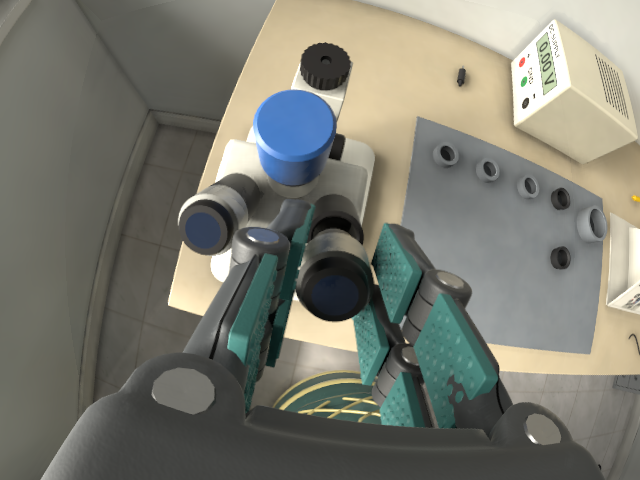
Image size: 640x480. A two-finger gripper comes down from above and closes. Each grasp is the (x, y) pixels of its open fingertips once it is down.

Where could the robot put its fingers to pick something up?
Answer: [[556, 241], [559, 275]]

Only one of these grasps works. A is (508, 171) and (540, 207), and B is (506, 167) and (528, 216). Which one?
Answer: A

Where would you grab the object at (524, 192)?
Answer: [[518, 170], [533, 205]]

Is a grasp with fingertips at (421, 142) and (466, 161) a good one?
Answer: Yes

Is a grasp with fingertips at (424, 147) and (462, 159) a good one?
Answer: Yes

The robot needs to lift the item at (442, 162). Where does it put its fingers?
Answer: [[430, 141], [456, 171]]

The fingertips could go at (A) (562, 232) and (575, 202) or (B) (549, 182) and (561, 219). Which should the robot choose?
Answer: B

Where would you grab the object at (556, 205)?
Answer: [[552, 184], [563, 216]]

